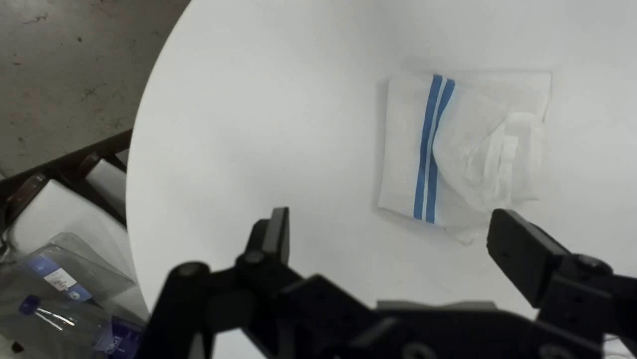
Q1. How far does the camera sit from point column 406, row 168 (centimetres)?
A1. ~45.7 centimetres

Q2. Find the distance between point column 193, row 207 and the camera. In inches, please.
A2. ~19.3 inches

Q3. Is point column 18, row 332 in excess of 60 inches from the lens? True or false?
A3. false

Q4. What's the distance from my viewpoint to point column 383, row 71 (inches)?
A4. ~16.9 inches

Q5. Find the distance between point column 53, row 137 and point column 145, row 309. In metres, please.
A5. ~0.901 metres

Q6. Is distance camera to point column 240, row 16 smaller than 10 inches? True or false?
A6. false

